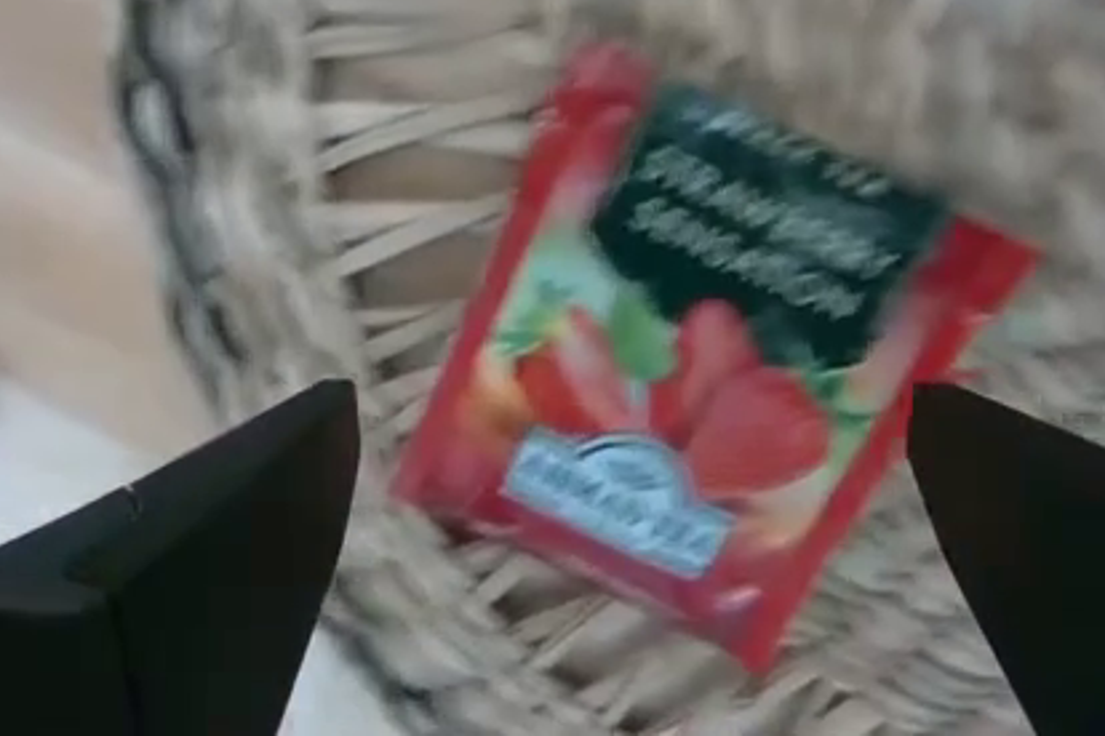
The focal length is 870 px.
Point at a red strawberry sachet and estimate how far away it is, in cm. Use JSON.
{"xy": [729, 292], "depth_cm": 12.0}
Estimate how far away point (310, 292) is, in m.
0.132
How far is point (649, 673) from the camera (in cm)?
14.4
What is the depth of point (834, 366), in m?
0.121
